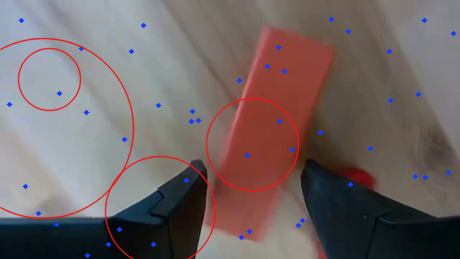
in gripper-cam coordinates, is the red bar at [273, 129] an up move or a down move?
up
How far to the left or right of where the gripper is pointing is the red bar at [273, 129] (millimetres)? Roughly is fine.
7 mm right
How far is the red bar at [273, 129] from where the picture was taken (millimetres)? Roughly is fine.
approx. 99 mm
